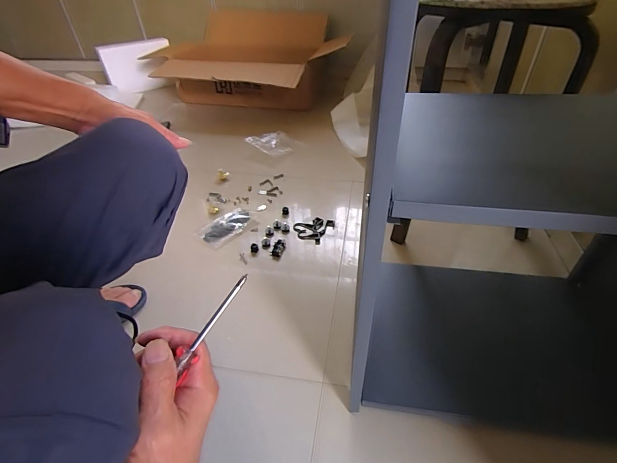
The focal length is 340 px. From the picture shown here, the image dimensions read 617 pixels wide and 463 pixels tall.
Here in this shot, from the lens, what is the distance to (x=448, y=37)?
1.708ft

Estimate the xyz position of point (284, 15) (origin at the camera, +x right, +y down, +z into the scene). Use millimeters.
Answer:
(-110, -1001, 1565)

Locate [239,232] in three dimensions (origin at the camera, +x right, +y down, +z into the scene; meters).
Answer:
(-0.163, 0.002, 0.803)

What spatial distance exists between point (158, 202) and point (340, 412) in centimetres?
38.1

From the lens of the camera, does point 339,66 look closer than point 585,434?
No

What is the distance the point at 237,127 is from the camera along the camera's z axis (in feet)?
4.235

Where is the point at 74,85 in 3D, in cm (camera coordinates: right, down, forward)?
(-28.6, -18.0, 42.2)

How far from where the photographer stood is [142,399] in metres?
0.241

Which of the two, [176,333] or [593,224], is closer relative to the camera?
[593,224]

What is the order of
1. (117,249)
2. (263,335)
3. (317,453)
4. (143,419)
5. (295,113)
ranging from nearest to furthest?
(143,419)
(117,249)
(317,453)
(263,335)
(295,113)

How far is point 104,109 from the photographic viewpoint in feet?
1.417

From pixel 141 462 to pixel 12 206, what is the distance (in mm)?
313

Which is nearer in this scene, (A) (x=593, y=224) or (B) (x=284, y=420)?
(A) (x=593, y=224)

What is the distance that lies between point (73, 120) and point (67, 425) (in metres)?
0.386

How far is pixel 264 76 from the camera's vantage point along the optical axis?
1.221m

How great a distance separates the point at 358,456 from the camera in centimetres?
44.5

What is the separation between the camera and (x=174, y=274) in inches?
28.03

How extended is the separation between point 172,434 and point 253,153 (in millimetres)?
965

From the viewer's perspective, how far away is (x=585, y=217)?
235mm

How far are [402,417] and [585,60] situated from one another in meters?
0.637

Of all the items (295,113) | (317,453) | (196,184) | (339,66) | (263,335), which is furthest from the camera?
(339,66)

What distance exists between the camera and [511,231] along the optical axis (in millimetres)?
763

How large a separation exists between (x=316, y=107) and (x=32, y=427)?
139.7cm
